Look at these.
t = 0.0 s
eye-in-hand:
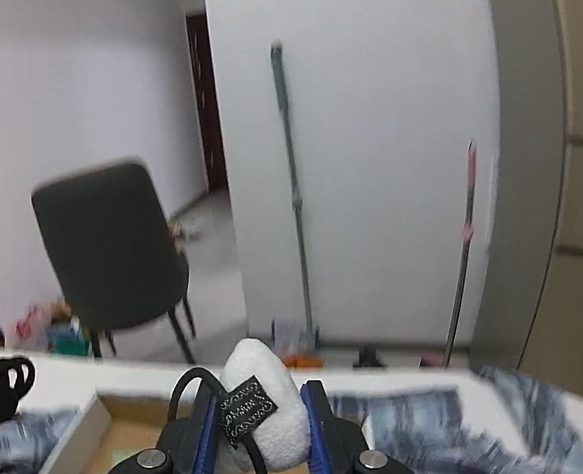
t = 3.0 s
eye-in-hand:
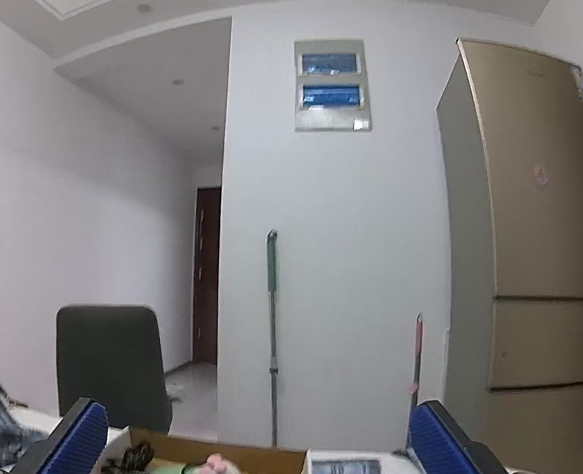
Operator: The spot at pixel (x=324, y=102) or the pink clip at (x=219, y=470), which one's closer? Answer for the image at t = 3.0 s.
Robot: the pink clip at (x=219, y=470)
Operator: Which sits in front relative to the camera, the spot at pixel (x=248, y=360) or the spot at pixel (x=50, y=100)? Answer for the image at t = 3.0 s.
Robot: the spot at pixel (x=248, y=360)
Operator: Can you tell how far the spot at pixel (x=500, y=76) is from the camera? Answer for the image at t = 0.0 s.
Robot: roughly 0.957 m
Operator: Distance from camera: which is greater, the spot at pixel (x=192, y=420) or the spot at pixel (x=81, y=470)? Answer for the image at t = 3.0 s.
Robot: the spot at pixel (x=192, y=420)
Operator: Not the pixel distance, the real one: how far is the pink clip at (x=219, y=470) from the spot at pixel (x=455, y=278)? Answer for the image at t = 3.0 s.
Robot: roughly 1.184 m
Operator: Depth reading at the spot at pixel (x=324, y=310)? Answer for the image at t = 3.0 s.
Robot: roughly 1.417 m
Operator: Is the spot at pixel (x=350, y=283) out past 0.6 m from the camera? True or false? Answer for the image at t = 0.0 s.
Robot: true
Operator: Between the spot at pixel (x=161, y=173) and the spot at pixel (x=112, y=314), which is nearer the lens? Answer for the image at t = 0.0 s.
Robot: the spot at pixel (x=112, y=314)
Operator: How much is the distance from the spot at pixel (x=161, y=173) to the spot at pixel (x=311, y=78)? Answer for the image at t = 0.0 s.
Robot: roughly 2.396 m
